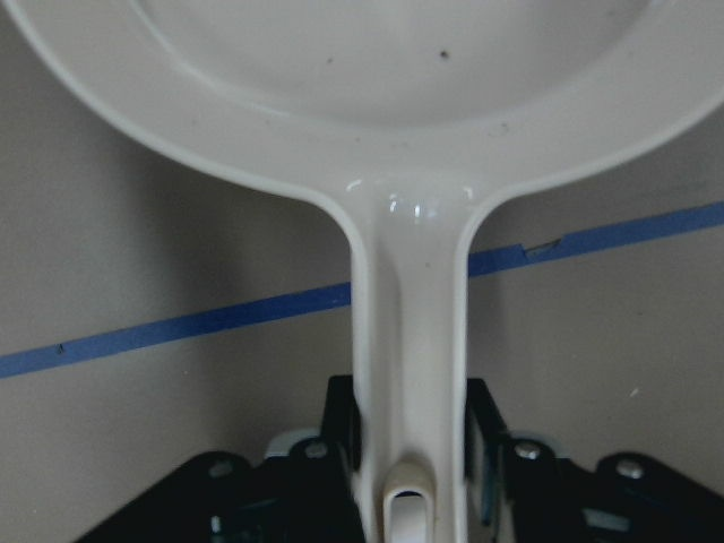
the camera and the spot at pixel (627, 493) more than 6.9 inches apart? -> No
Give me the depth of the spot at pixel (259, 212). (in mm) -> 196 millimetres
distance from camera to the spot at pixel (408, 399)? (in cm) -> 14.5 centimetres
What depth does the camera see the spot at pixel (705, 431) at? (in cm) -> 23.2 centimetres
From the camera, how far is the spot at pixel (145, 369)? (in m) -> 0.212 metres
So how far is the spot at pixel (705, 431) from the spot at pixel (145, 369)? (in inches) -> 9.6 inches
